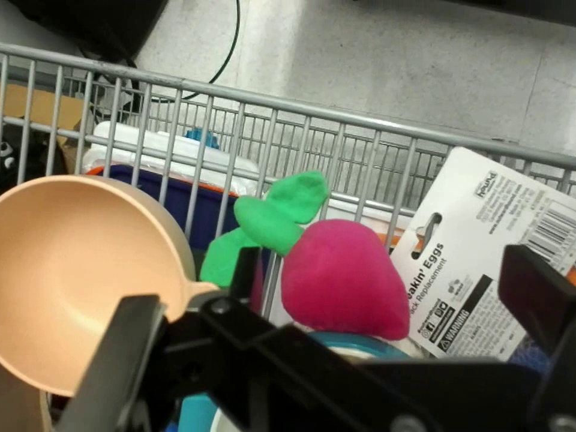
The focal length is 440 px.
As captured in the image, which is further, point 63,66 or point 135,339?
point 63,66

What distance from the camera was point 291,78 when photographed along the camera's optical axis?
95.2 centimetres

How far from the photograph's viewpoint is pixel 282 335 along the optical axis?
0.315 ft

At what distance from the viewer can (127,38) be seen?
931mm

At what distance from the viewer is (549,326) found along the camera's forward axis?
127 mm

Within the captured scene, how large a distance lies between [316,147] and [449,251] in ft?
2.166

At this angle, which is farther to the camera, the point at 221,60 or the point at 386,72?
the point at 221,60

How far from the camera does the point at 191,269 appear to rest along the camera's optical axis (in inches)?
9.34

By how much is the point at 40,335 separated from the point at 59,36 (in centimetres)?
90.1

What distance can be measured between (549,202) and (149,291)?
0.223 m

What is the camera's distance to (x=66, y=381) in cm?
24.3

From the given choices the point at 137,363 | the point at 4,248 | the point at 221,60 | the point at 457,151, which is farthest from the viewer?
the point at 221,60

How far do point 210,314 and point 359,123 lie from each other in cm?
16.0

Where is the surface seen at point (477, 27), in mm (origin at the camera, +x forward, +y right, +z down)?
(863, 377, -375)

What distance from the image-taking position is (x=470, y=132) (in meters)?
0.891

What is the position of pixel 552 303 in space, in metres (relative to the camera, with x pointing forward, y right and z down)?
(0.125, 0.077, 0.026)

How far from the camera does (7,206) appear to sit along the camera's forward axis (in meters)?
0.237

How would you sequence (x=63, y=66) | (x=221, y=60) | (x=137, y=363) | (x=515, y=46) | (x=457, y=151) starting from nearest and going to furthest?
(x=137, y=363) → (x=457, y=151) → (x=63, y=66) → (x=515, y=46) → (x=221, y=60)

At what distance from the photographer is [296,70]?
37.30 inches

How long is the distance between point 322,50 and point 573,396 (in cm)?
93.9

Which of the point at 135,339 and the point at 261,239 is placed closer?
the point at 135,339

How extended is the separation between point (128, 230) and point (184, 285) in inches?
2.54

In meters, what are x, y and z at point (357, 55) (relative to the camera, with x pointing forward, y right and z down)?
(0.917, 0.147, -0.336)
